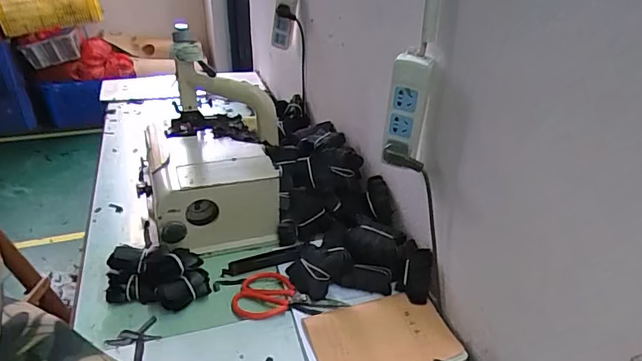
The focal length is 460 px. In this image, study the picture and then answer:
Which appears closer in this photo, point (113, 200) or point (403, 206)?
point (403, 206)

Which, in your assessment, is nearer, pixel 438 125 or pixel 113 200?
pixel 438 125

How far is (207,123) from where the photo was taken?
100.6cm

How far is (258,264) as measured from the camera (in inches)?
32.36

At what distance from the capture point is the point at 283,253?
2.747 feet

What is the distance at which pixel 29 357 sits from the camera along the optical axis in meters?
0.294

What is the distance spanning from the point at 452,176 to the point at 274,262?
1.175 feet

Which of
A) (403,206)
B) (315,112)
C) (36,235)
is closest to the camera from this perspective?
(403,206)

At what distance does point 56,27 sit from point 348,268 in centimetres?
236.8

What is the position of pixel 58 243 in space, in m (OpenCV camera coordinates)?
(-1.147, 0.275, 2.027)

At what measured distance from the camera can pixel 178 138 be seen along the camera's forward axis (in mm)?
940

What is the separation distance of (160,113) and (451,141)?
97.4cm

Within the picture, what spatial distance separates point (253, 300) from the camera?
0.755 m

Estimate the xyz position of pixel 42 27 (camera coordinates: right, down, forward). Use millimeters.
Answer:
(-1454, -800, 2423)

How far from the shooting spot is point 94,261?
825 millimetres

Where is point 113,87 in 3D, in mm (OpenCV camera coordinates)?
(-661, -296, 1474)

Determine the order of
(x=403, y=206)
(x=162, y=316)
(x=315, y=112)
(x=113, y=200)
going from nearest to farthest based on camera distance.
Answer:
(x=162, y=316) < (x=403, y=206) < (x=113, y=200) < (x=315, y=112)

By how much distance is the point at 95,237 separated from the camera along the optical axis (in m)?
0.889

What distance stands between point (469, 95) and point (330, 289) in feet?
1.235

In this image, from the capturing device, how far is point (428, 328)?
0.694 m

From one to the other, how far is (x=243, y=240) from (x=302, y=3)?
0.640 meters

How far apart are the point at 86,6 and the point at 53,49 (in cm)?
28.4

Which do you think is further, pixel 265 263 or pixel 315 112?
pixel 315 112
